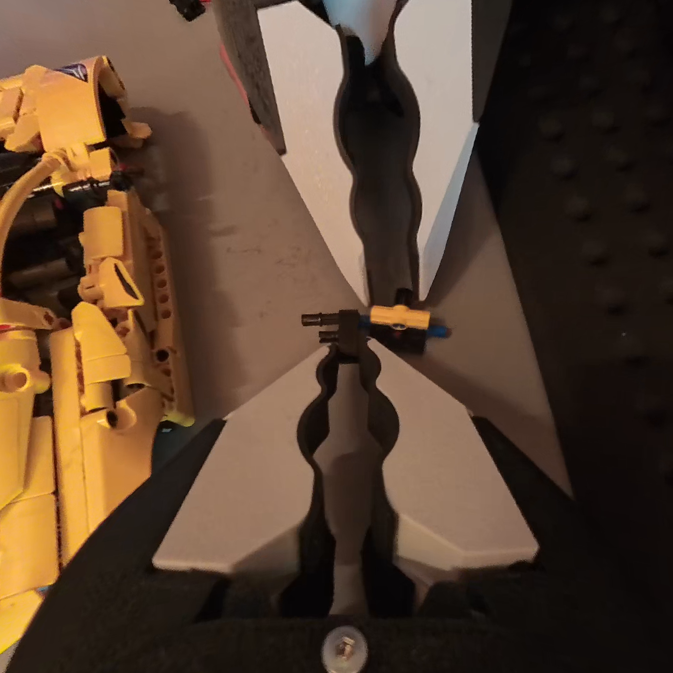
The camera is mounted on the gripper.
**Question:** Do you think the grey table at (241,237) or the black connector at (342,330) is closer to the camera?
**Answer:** the black connector

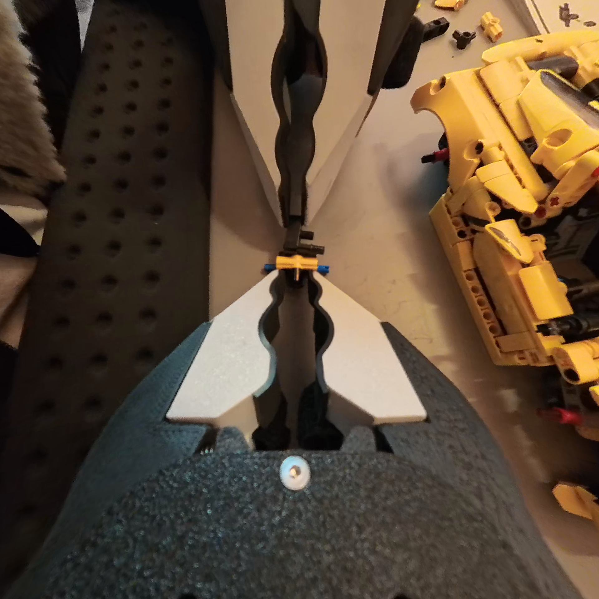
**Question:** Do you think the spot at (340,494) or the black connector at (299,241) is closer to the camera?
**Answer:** the spot at (340,494)

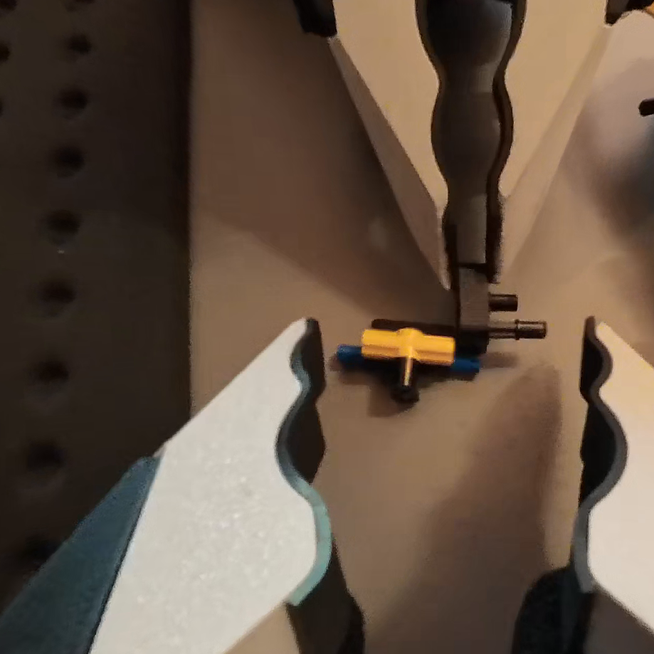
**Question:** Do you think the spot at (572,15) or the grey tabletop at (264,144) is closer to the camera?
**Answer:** the spot at (572,15)

